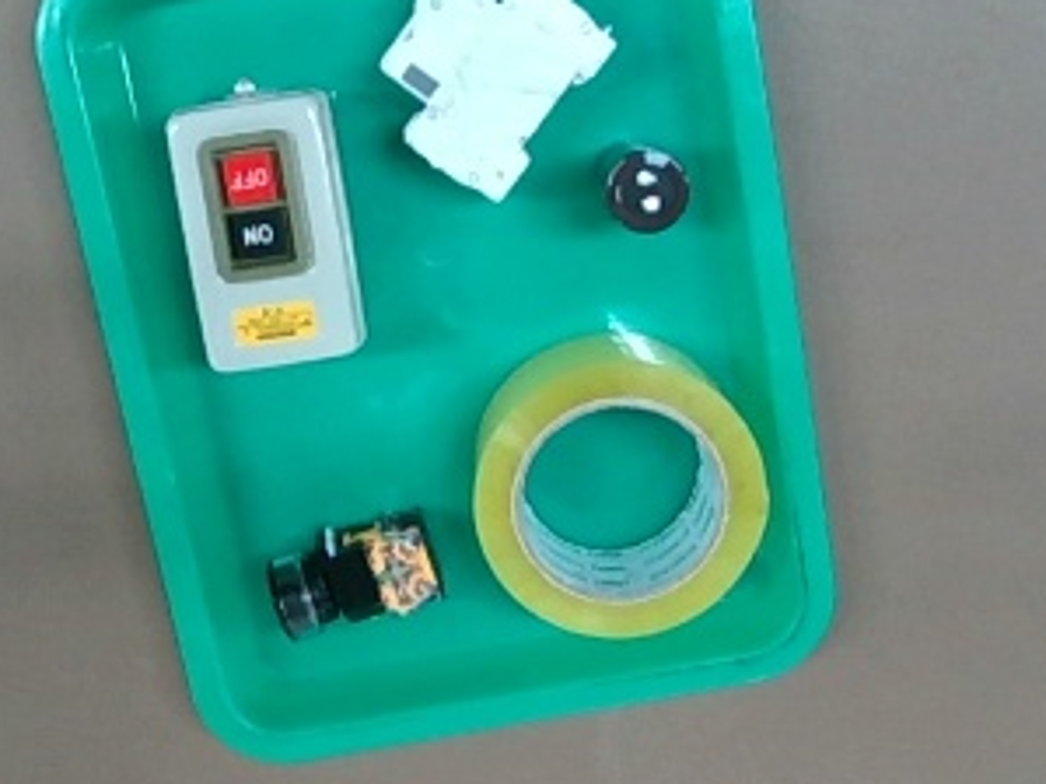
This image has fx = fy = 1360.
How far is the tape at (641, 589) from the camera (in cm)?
51.1
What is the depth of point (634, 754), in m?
0.585
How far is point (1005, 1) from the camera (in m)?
0.521
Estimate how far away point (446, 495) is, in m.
0.563
